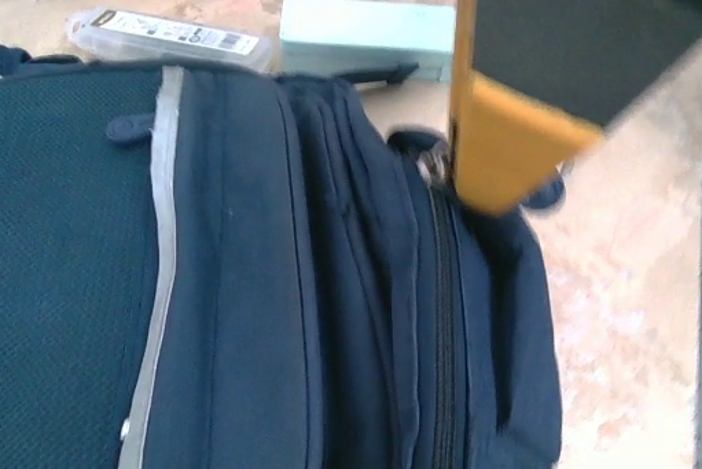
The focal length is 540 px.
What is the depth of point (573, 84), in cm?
11.3
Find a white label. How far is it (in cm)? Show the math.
Pixel: (190, 35)
Opposite edges: (96, 18), (253, 47)
Size in the image = √((253 − 96)² + (47 − 18)²) = 160 px
Physical size ≈ 11.0 cm
Distance = focal length × physical size ÷ size in the image = 540 × 11.0 ÷ 160 = 37.1 cm
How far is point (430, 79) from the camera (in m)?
0.389
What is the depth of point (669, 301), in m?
0.288
